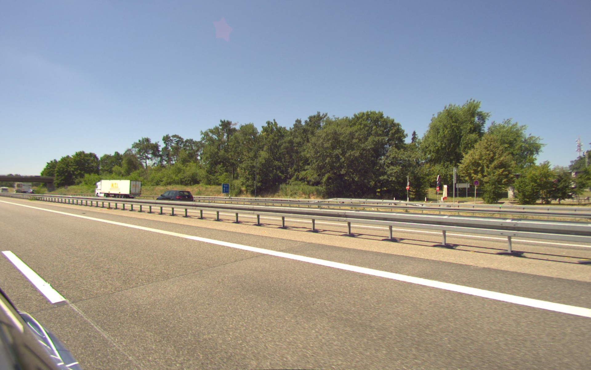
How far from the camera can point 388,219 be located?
26.2 feet

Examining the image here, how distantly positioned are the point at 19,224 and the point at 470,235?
1677 cm

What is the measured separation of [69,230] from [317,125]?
215 feet

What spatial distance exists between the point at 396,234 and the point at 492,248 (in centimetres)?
274

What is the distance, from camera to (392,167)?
4813 cm

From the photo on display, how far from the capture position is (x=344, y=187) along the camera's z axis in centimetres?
5151

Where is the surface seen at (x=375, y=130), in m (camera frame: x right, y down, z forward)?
(13.92, -8.50, 50.65)

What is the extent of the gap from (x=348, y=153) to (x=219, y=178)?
3388 cm

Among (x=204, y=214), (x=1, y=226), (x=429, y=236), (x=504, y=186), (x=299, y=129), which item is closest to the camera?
(x=429, y=236)

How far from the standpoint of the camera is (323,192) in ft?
174

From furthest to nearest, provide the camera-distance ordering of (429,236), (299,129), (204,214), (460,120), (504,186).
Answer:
(299,129) > (460,120) > (504,186) > (204,214) > (429,236)

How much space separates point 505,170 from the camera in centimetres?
3763

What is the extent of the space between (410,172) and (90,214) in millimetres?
43621

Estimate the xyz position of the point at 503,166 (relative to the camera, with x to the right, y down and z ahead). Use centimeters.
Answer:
(2654, -212, 3842)

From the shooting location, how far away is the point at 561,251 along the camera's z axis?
6798 mm

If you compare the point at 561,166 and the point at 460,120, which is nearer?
the point at 561,166

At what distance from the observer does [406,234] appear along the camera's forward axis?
30.3 ft

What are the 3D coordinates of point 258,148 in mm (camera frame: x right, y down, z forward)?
(-6590, -6922, 62395)

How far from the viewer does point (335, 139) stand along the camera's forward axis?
51.0 m

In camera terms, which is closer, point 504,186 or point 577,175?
point 577,175

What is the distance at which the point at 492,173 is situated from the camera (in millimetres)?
36875

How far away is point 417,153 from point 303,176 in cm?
2360

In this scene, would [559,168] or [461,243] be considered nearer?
[461,243]
